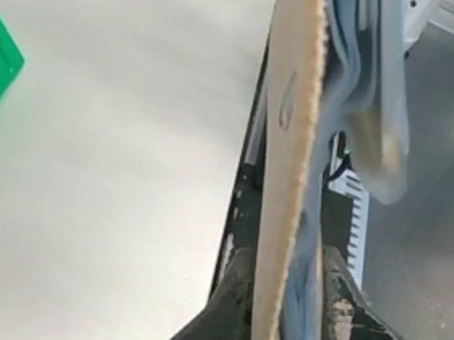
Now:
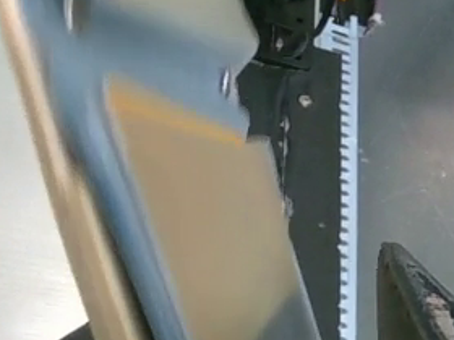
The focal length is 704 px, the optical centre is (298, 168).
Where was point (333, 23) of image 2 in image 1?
[348, 169]
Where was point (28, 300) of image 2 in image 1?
out of view
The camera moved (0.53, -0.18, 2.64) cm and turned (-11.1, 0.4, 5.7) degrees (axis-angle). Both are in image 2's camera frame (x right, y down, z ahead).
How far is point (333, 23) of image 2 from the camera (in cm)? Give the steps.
In image 1: (348, 169)
Lens distortion: small
With the camera's turn undone = (348, 169) rotated by (11.1, -0.4, -5.7) degrees = (337, 26)
Disparity in x = 337 - 333 = 4 px, too small to triangulate
Depth ≈ 64.8 cm
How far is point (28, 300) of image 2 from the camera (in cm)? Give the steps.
In image 1: out of view, so can't triangulate
Depth ≈ 44.2 cm
